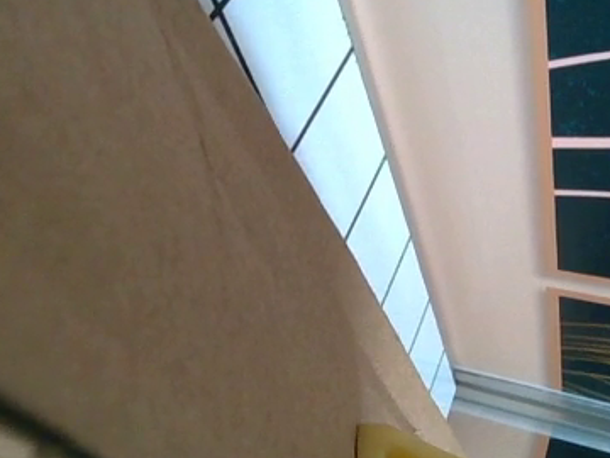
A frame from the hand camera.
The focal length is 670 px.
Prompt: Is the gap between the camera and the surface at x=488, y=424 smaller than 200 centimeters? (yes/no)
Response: yes

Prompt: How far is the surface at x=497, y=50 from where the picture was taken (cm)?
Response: The surface at x=497, y=50 sits about 43.0 centimeters away.

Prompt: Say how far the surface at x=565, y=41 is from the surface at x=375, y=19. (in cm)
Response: Just about 12.1 centimeters.

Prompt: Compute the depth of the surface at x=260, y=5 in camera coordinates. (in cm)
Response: Estimated at 33.4 centimeters.

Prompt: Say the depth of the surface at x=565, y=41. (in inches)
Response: Approximately 16.0 inches.

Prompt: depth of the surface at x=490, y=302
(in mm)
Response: Somewhere near 687 millimeters.

